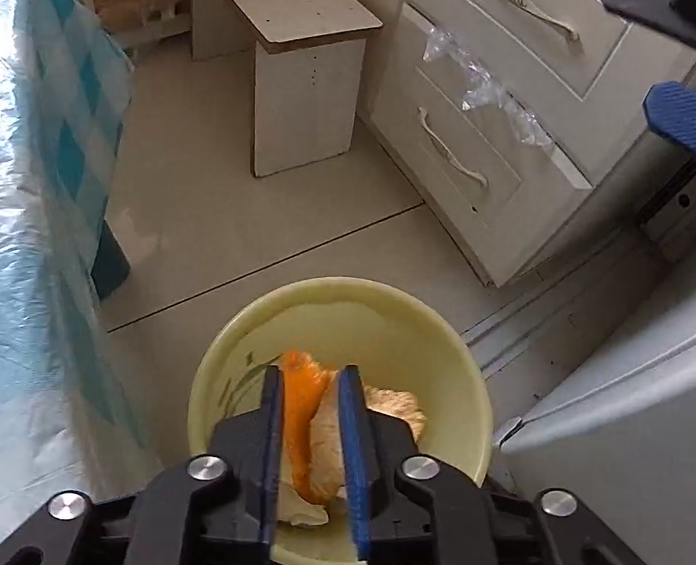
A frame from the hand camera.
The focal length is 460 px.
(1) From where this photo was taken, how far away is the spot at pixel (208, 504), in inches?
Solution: 3 inches
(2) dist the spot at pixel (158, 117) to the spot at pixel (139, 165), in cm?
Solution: 12 centimeters
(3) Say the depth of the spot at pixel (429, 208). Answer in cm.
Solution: 73 centimeters
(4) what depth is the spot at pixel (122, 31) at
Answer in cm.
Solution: 70 centimeters
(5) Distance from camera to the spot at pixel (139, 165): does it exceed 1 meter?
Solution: no
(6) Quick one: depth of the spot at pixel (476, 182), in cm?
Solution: 54 centimeters
